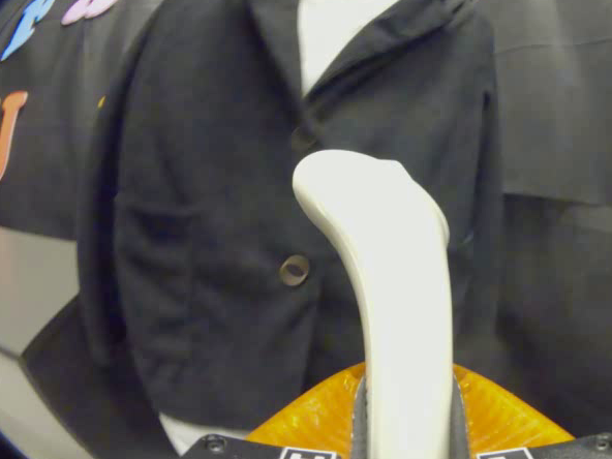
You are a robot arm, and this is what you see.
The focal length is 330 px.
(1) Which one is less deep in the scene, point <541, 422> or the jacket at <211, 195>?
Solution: point <541, 422>
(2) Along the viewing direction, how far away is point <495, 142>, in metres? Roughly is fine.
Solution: 0.36 metres
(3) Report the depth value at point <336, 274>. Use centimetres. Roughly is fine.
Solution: 29 centimetres
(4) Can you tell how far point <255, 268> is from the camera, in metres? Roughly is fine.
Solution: 0.28 metres
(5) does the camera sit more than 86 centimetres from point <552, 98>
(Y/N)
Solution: N
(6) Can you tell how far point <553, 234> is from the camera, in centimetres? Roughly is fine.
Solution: 46 centimetres
